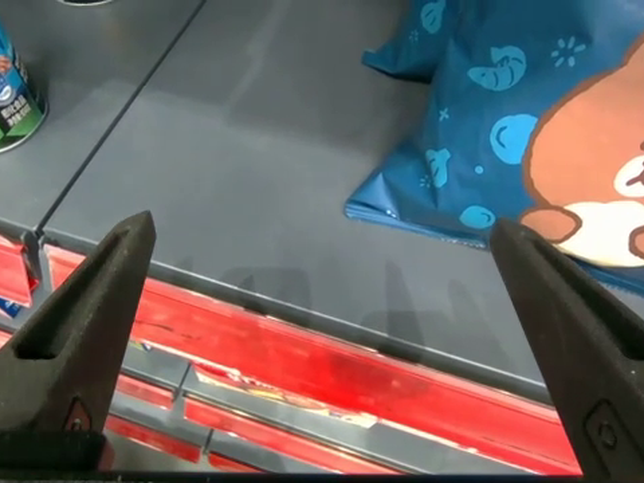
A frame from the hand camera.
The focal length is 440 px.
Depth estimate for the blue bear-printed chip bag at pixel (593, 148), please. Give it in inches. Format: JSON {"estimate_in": 6.8}
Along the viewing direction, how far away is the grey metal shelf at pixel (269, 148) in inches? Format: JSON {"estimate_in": 10.5}
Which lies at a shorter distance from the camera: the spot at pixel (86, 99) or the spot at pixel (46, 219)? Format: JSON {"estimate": "spot at pixel (46, 219)"}
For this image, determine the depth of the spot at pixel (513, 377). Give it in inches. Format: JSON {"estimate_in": 8.2}
